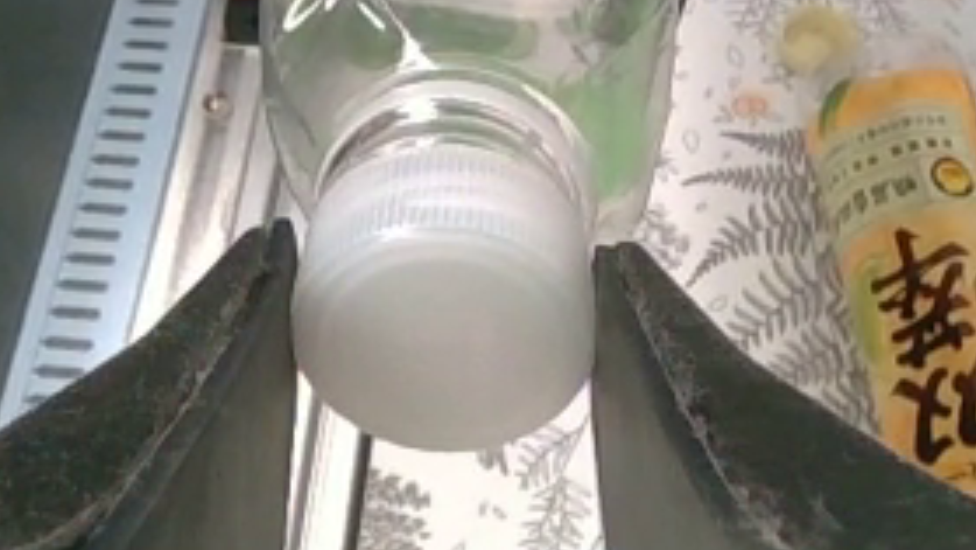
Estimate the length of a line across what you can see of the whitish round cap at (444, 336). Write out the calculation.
Physical size ~ 3.2 cm
Edge pixels: (444, 145), (444, 450)
Apparent size = 450 - 145 = 305 px
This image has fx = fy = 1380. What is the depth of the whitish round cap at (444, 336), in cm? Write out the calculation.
Depth = focal length * physical size / apparent size = 1380 * 3.2 / 305 = 14.5 cm
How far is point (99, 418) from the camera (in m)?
0.093
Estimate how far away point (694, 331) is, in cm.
11.3
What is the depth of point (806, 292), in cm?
51.1
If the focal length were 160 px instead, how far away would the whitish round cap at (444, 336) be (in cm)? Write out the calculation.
Depth = focal length * physical size / apparent size = 160 * 3.2 / 305 = 1.7 cm
